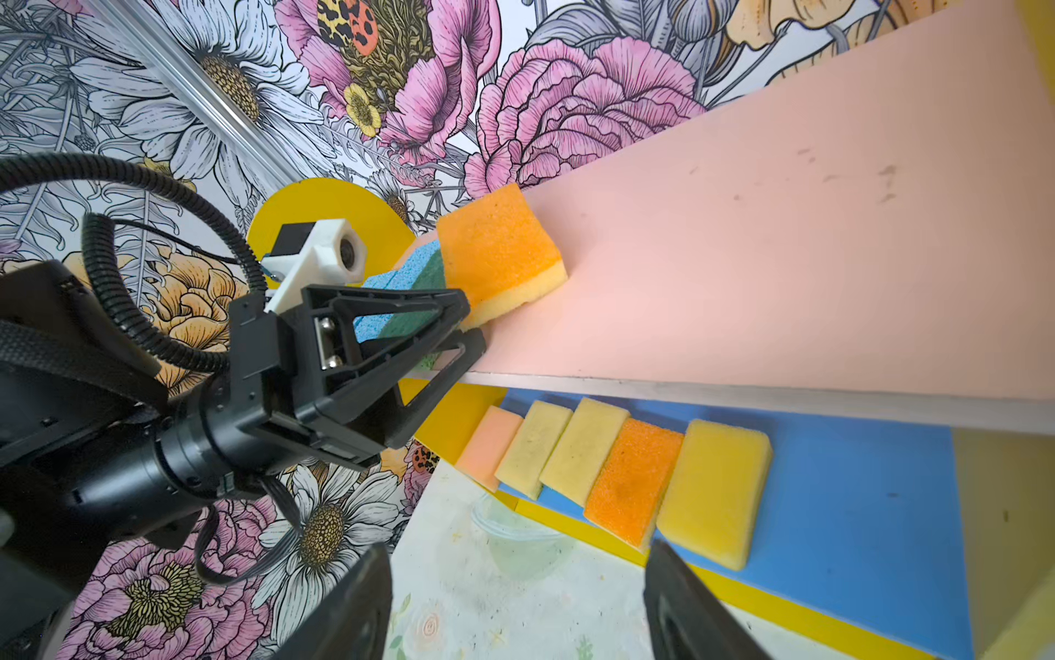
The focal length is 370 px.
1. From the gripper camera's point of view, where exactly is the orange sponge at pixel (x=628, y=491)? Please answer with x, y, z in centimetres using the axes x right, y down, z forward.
[11.4, 13.6, 37.8]
